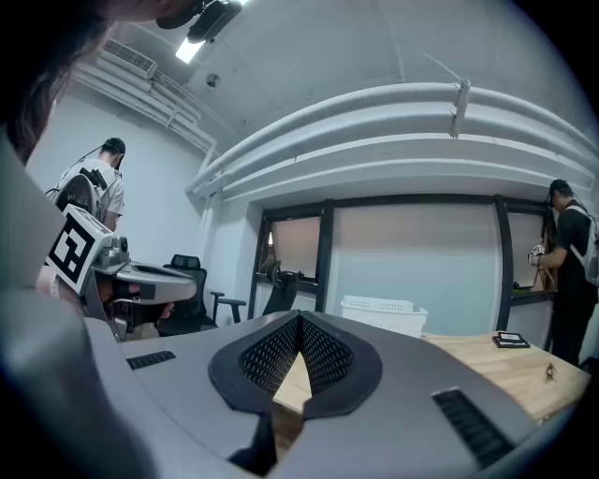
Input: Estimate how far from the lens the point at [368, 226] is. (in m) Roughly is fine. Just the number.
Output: 1.2
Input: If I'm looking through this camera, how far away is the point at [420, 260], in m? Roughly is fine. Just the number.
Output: 0.9
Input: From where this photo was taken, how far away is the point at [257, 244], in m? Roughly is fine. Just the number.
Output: 1.8
